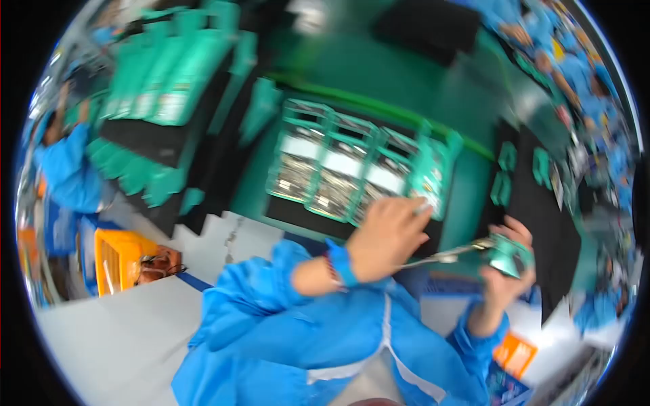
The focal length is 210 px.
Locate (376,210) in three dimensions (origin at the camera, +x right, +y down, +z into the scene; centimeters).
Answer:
(6.5, 1.0, 30.9)

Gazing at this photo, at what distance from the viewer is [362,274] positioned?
0.280 meters

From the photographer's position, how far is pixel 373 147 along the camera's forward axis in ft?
1.105

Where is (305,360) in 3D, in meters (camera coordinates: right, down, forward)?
(-0.029, 0.166, 0.174)

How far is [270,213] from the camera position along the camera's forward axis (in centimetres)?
37.9

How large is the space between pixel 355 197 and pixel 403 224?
10.6 cm

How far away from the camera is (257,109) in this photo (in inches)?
12.01

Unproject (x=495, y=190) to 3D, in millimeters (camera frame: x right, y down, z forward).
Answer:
(362, -30, 362)

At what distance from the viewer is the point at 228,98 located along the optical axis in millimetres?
234

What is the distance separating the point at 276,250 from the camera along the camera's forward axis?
0.336 m

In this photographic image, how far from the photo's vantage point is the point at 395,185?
36.5 centimetres

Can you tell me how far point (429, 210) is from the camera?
1.005ft

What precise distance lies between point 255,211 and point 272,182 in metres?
0.082

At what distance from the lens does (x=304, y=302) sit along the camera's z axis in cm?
28.9
